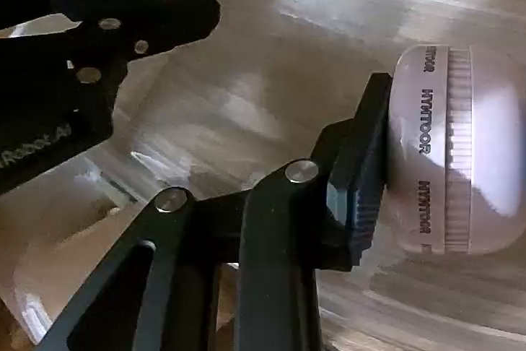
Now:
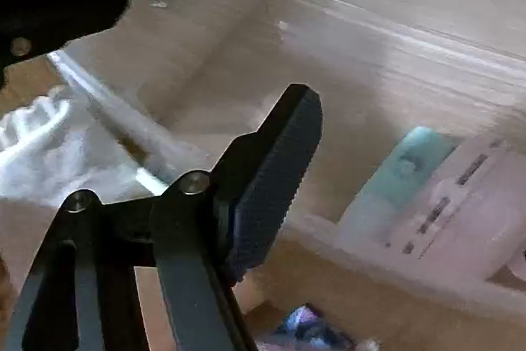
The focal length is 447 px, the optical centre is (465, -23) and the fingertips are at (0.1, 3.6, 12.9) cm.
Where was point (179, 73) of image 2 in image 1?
[151, 62]
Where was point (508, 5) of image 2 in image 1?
out of view
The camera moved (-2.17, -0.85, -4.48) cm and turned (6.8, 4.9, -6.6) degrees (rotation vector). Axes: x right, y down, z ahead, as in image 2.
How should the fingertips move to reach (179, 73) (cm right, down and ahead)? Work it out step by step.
Same point in image 1: (151, 62)
Lens distortion: too large to triangulate
Depth by eye ≈ 21.6 cm
Right of the camera ≈ -16.6 cm
Down from the camera ≈ 5.5 cm
Offset = (right, down, depth) − fingertips = (-16.6, 5.5, 21.6) − (0.1, 3.6, 12.9) = (-16.7, 1.9, 8.7) cm
Between the fingers? no
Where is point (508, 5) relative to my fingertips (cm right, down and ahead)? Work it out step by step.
Same point in image 1: out of view, so can't triangulate
Depth by eye ≈ 24.7 cm
Right of the camera = (x − centre x) × depth ÷ focal length = (508 − 465) × 24.7 ÷ 447 = 2.4 cm
Down from the camera = (y − centre y) × depth ÷ focal length = (5 − (-23)) × 24.7 ÷ 447 = 1.5 cm
Offset = (right, down, depth) − fingertips = (2.4, 1.5, 24.7) − (0.1, 3.6, 12.9) = (2.3, -2.1, 11.8) cm
Between the fingers? no
